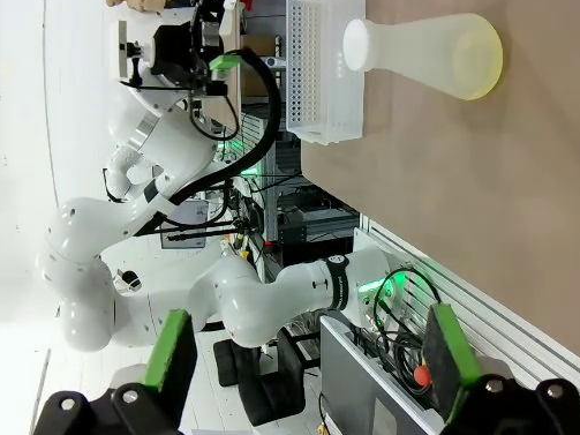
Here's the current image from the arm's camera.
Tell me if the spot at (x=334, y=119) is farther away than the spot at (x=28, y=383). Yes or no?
No

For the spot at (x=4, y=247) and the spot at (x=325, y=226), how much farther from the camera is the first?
by 2.09 meters

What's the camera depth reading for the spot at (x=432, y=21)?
I'd say 0.38 meters.

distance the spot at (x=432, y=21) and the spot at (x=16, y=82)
About 5.14 meters, straight-line.

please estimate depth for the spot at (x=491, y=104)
Close to 0.43 meters.

